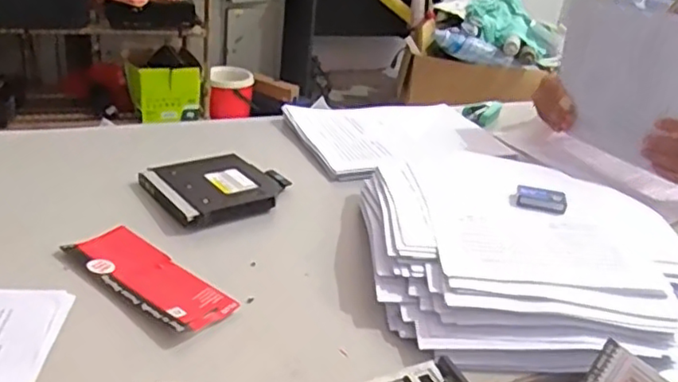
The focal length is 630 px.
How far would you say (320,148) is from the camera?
2.982 ft

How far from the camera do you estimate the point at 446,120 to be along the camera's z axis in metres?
1.055

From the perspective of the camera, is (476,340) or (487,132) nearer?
(476,340)

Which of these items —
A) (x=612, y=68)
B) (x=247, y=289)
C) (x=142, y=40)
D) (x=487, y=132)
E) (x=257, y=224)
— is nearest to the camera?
(x=247, y=289)

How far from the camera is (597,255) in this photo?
621 mm

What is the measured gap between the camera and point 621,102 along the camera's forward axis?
3.058 feet

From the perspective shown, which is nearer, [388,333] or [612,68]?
[388,333]

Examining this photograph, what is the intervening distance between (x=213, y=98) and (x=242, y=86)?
0.169 metres

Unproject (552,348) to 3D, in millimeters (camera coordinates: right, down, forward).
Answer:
(183, 135, 539)

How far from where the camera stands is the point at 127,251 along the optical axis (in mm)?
621

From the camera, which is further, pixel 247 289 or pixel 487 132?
pixel 487 132

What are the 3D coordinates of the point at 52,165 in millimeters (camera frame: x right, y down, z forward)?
(-356, -31, 783)

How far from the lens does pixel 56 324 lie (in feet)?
1.718

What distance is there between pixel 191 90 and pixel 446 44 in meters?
1.130

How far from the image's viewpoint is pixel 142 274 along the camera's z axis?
591mm

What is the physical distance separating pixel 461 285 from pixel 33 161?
0.558 meters

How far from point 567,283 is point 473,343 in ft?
0.361

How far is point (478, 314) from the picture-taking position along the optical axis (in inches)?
21.50

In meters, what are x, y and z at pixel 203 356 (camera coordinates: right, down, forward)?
(-0.110, 0.135, 0.512)

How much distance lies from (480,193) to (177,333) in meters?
0.368

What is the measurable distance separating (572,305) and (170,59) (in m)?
2.445

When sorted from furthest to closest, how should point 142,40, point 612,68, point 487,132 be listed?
1. point 142,40
2. point 487,132
3. point 612,68

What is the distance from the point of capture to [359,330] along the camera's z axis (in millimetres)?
566
